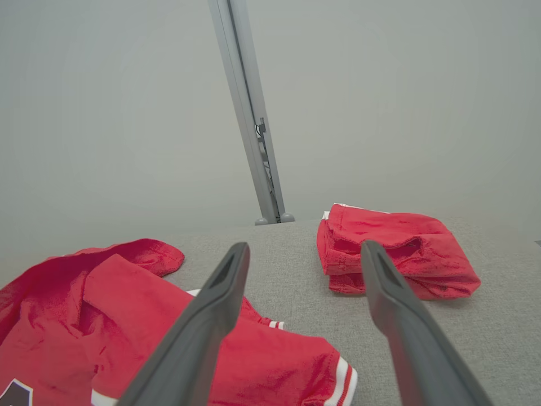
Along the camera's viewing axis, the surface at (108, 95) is 694 mm out.
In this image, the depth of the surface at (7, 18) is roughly 636 mm.
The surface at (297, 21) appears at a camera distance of 585 mm.
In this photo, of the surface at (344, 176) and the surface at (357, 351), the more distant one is the surface at (344, 176).
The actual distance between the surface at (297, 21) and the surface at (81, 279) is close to 600 mm.
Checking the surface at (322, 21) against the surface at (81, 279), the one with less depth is the surface at (81, 279).
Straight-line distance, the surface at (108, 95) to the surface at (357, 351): 754 mm.
